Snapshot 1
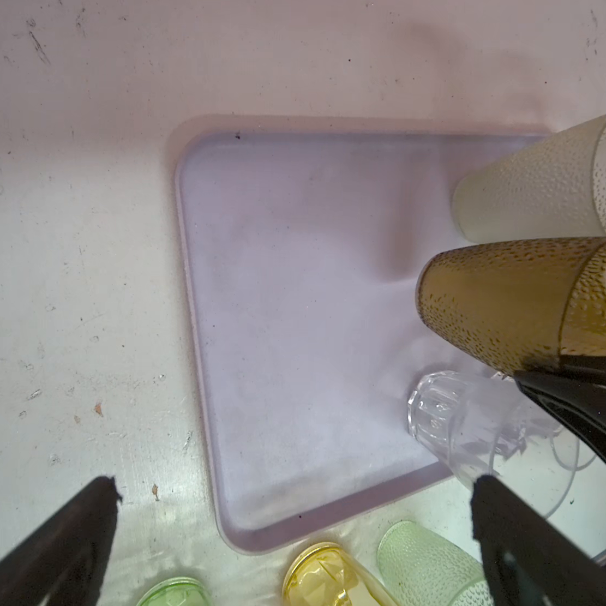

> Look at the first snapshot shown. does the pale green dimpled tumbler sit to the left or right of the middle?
right
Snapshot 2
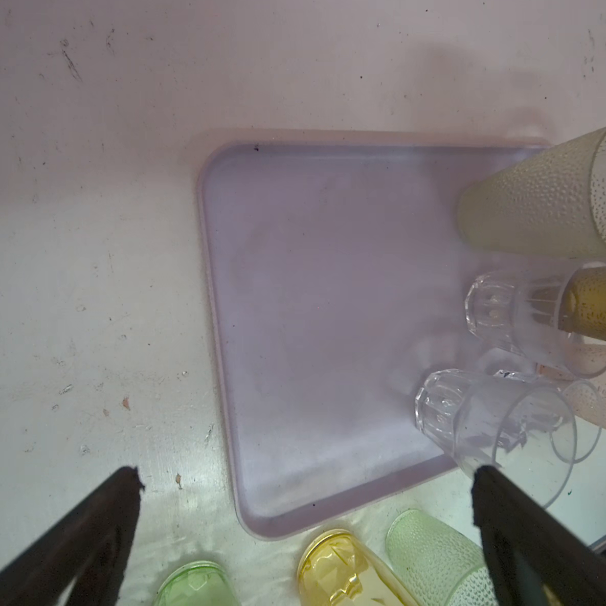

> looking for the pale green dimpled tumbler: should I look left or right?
right
